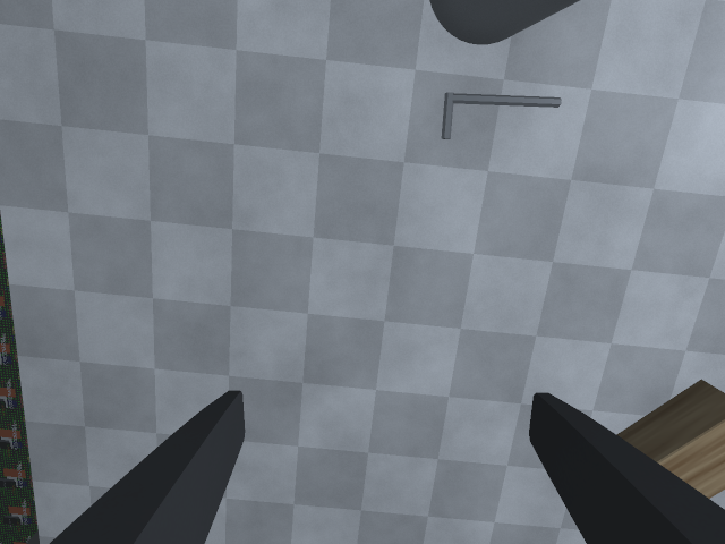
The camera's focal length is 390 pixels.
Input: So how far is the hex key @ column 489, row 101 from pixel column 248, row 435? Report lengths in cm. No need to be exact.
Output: About 26cm apart.
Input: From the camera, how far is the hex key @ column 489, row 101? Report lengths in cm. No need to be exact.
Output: About 22cm from the camera.
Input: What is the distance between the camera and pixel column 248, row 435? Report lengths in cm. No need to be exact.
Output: I'd say 27cm.
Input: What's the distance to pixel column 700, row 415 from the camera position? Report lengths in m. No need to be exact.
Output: I'd say 0.24m.
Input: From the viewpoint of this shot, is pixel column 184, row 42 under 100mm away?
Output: nope
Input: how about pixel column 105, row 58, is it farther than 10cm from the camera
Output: yep
